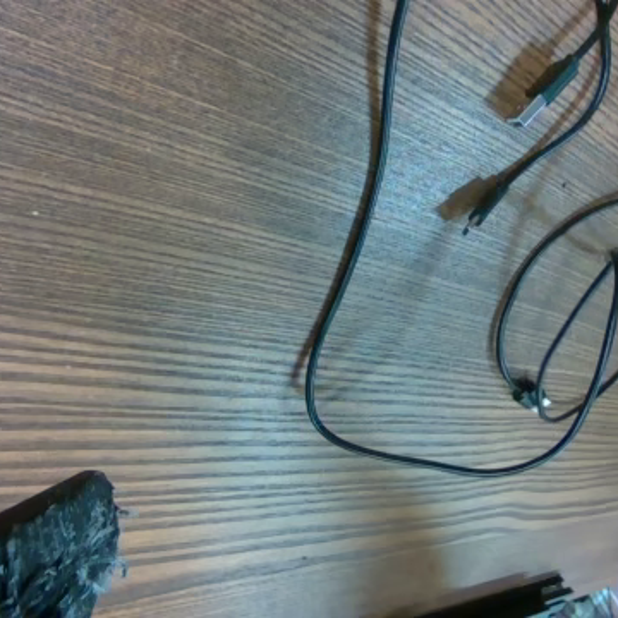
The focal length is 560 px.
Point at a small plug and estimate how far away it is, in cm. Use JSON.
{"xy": [560, 74], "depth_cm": 21.5}
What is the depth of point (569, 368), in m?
0.341
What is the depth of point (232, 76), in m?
0.161
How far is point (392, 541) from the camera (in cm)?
34.4
